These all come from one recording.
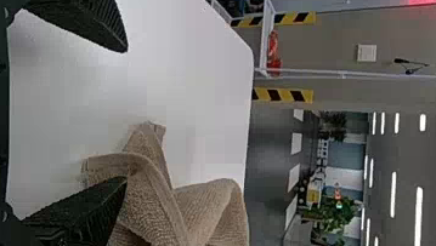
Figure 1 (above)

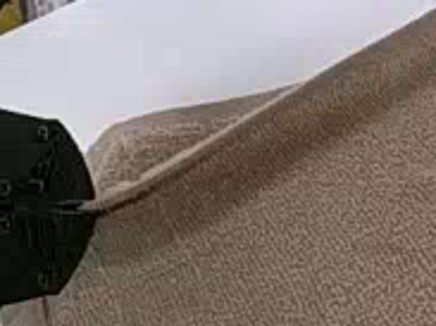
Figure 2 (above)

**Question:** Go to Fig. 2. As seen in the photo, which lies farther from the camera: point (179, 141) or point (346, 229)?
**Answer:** I think point (179, 141).

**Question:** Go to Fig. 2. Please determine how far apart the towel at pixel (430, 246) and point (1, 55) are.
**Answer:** Approximately 0.27m.

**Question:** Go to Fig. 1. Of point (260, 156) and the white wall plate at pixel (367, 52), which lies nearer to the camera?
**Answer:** The white wall plate at pixel (367, 52) is closer to the camera.

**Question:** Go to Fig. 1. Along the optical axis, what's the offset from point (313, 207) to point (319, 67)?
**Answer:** Around -6.42m, I think.

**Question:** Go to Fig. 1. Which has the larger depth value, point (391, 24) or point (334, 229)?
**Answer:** It's point (334, 229).

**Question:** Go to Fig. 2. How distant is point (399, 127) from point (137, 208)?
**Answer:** I get 0.11m.

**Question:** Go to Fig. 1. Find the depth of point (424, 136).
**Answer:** Roughly 5.15m from the viewpoint.

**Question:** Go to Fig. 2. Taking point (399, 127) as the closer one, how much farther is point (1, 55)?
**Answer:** I'd say 0.13m.

